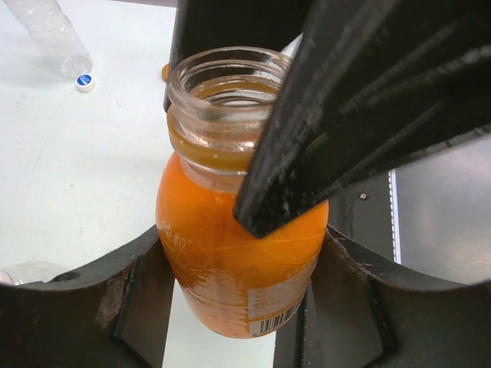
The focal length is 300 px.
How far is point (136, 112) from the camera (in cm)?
50.1
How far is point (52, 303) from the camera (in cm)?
4.9
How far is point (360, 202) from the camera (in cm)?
44.2
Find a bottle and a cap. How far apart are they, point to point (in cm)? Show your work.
Bottle: at (244, 283), depth ≈ 9.4 cm
Cap: at (86, 83), depth ≈ 50.6 cm
Gap in the image plane ≈ 34.3 cm
Depth gap = 50.6 - 9.4 = 41.2 cm
Distance = √(gap in the image plane² + depth gap²) = √(34.3² + 41.2²) = 53.6 cm
